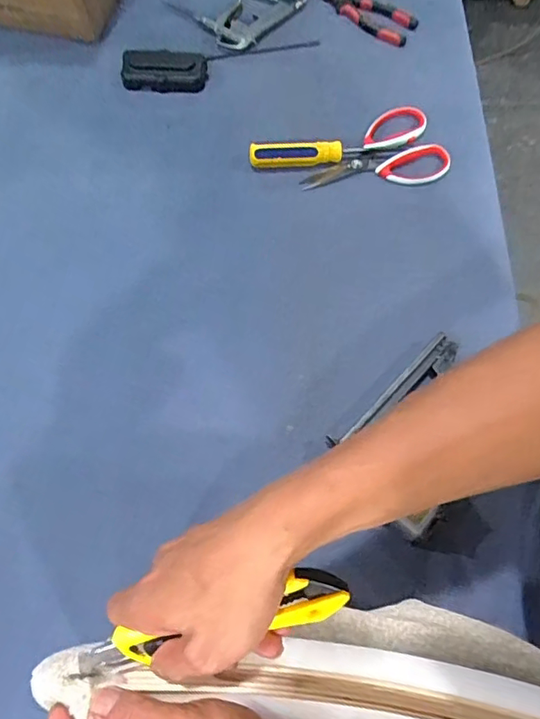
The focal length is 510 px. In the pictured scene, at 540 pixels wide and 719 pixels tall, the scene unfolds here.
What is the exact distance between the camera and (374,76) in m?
0.706

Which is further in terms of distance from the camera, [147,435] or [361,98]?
[361,98]

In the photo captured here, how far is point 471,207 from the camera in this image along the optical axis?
651 millimetres

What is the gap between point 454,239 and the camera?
641 millimetres

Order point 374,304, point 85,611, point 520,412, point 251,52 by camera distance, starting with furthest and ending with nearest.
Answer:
1. point 251,52
2. point 374,304
3. point 85,611
4. point 520,412

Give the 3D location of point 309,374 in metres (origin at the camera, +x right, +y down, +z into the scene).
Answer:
(0.045, 0.017, 0.573)

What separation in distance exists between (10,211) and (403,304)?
491 millimetres

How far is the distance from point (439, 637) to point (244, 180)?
522 mm

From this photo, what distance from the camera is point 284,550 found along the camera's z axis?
10.03 inches

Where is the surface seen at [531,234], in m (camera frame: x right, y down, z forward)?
(0.735, -0.350, 1.423)

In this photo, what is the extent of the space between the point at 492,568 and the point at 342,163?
49.3 cm

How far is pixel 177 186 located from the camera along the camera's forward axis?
61.9 centimetres

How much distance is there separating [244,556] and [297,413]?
1.000 feet

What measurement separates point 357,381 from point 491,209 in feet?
0.994

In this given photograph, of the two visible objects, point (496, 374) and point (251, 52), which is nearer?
point (496, 374)

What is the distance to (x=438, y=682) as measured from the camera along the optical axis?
30.5 cm

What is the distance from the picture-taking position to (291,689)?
0.314 m

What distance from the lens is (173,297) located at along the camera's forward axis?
1.974 ft

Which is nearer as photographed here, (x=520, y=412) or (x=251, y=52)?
(x=520, y=412)

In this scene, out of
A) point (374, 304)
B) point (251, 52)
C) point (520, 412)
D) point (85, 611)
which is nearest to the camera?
point (520, 412)

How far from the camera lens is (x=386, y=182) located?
0.642m

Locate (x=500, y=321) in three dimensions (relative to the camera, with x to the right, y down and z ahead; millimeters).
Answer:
(271, -45, 597)

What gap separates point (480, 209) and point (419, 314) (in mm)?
179
